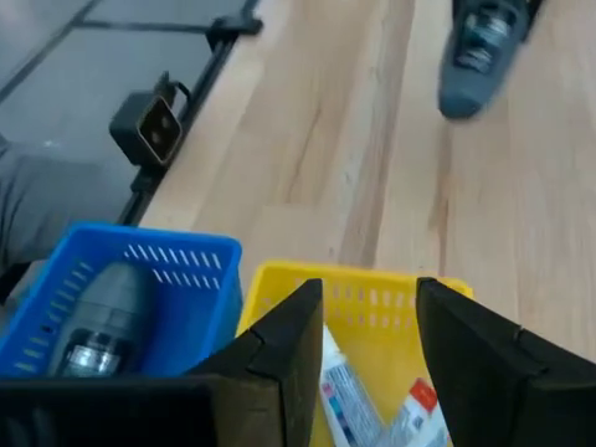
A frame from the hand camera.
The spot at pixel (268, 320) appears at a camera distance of 7.8 cm.
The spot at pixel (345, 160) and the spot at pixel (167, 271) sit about 16.0 cm from each other.
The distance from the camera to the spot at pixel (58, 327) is 23.9 cm.
